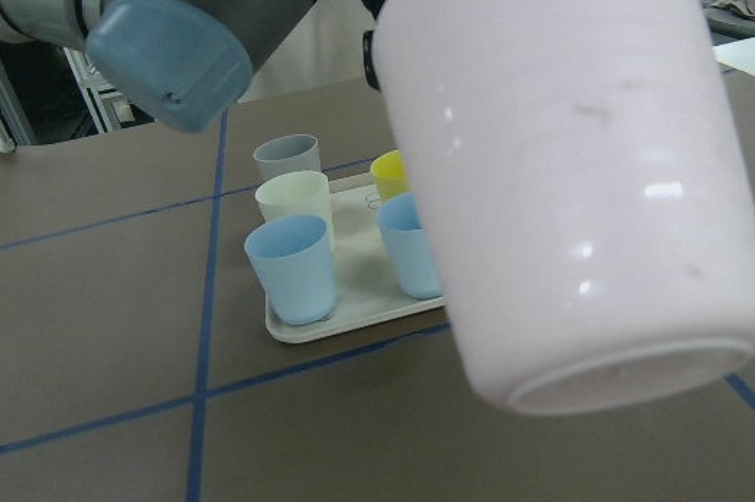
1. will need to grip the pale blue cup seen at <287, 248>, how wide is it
6.6 centimetres
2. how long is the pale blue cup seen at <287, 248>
10.2 centimetres
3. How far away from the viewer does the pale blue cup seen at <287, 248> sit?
63.6 centimetres
